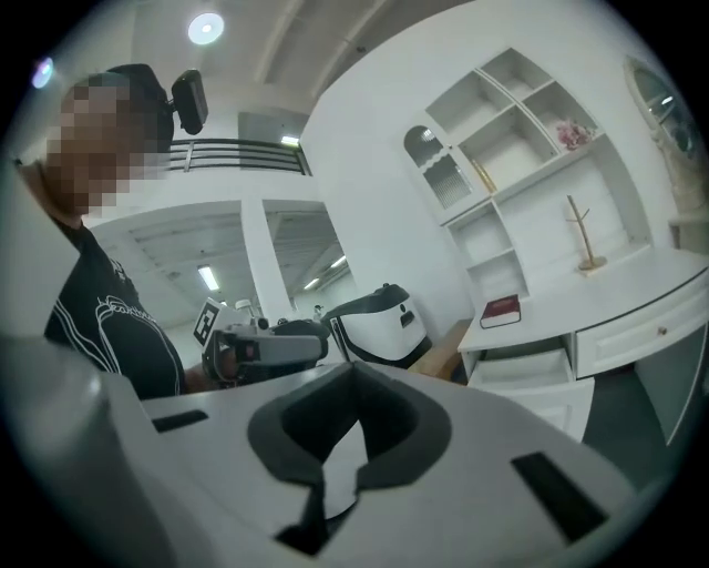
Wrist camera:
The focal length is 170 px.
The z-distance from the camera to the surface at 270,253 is 4.6 feet.
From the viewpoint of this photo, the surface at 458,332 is 2.8 feet away.
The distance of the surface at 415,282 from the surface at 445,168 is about 2.7 feet.
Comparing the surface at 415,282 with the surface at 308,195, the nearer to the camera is the surface at 415,282.
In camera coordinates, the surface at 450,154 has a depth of 2.2 feet.
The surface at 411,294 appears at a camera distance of 4.4 feet.
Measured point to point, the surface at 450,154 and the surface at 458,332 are 3.2 feet apart.
